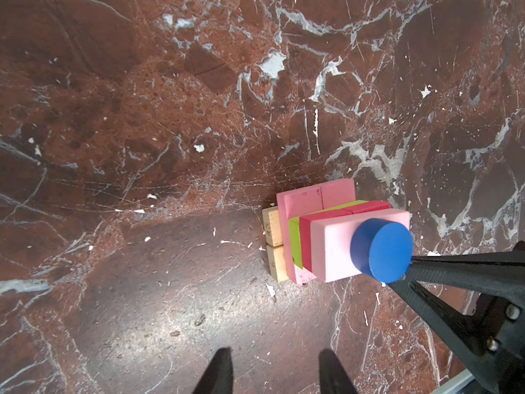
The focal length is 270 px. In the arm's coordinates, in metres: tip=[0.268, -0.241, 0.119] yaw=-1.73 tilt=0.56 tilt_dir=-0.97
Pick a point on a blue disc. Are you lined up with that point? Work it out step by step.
Blue disc: at (381, 241)
Going straight down, the gripper lands at: (212, 273)
Gap right in the picture ≈ 0.067 m
Gap up in the picture ≈ 0.033 m
Picture right, in the arm's axes = (cos(yaw), sin(yaw)) = (cos(-1.73), sin(-1.73)) = (-0.159, -0.987)
Picture up, in the arm's axes = (-sin(yaw), cos(yaw)) = (0.987, -0.159)
Move = gap right * picture right + gap up * picture up = 0.067 * (-0.159, -0.987) + 0.033 * (0.987, -0.159) = (0.022, -0.071) m
New position = tip + move = (0.268, -0.241) + (0.022, -0.071) = (0.290, -0.312) m
Distance to move = sqrt(0.022^2 + (-0.071)^2) = 0.074 m
Lined up (within 0.02 m)? 0.074 >= 0.02, so no
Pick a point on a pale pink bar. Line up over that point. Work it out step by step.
Pale pink bar: at (333, 231)
Going straight down, the gripper lands at: (212, 273)
Gap right in the picture ≈ 0.049 m
Gap up in the picture ≈ 0.036 m
Picture right, in the arm's axes = (cos(yaw), sin(yaw)) = (cos(-1.73), sin(-1.73)) = (-0.159, -0.987)
Picture up, in the arm's axes = (-sin(yaw), cos(yaw)) = (0.987, -0.159)
Move = gap right * picture right + gap up * picture up = 0.049 * (-0.159, -0.987) + 0.036 * (0.987, -0.159) = (0.028, -0.054) m
New position = tip + move = (0.268, -0.241) + (0.028, -0.054) = (0.296, -0.295) m
Distance to move = sqrt(0.028^2 + (-0.054)^2) = 0.061 m
Already lined up (within 0.02 m)? 0.061 >= 0.02, so no
